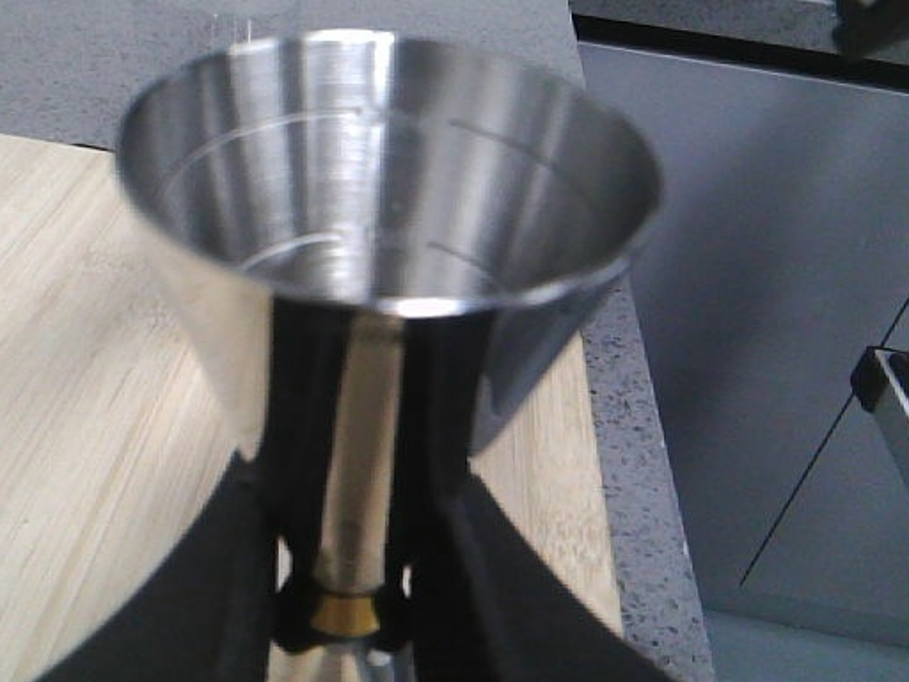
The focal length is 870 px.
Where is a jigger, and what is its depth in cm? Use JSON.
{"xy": [389, 219], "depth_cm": 12.1}
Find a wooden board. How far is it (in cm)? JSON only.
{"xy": [6, 441], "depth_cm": 21.6}
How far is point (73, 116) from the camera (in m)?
0.40
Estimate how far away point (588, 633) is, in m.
0.07
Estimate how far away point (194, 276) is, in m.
0.07
